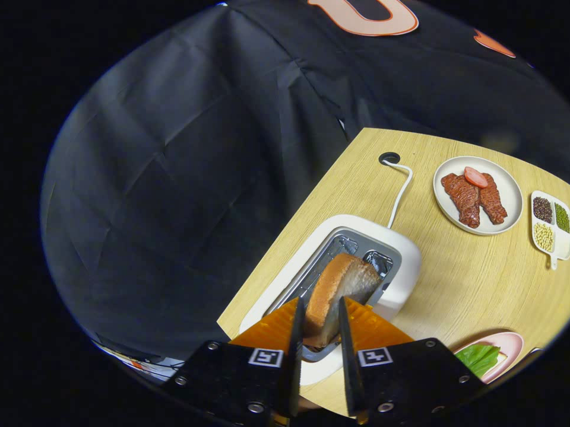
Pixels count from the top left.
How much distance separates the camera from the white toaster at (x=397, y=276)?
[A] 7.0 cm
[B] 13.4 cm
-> B
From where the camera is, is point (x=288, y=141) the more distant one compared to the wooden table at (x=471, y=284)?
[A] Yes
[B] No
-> A
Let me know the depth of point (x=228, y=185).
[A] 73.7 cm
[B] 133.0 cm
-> A
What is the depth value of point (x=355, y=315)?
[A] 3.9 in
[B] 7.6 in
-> A
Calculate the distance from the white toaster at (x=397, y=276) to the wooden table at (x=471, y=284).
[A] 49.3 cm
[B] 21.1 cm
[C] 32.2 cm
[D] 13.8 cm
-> B
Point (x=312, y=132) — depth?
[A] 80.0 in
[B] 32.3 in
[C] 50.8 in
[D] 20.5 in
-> B
